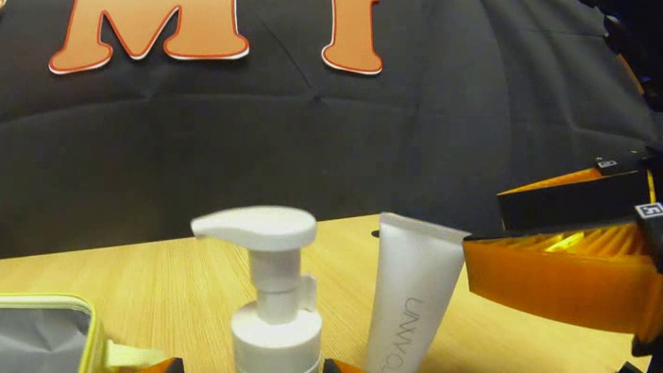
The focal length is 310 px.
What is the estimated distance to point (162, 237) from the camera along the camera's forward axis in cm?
55.2

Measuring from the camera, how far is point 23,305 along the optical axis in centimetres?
16.2

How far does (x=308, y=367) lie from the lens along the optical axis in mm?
119

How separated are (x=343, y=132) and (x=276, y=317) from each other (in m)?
0.627

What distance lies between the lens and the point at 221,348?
259 mm

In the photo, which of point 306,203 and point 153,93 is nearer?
point 153,93

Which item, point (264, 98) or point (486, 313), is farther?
point (264, 98)

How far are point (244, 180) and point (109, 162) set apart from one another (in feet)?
0.928

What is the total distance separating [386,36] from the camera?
71.3 cm

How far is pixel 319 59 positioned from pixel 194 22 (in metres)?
0.283

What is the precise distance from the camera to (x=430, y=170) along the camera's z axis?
87.3cm

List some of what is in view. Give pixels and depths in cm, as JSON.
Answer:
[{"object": "pump bottle", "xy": [273, 334], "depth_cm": 11.2}, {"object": "table", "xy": [179, 285], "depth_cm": 38.1}]

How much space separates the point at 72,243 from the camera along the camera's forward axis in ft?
1.459

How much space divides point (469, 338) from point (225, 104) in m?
0.600

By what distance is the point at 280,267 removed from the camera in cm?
11.2

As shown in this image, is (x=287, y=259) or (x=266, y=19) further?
(x=266, y=19)

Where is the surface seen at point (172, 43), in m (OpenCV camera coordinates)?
(-0.271, -0.327, 0.462)

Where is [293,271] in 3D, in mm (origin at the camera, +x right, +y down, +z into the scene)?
(-15, 39, 116)
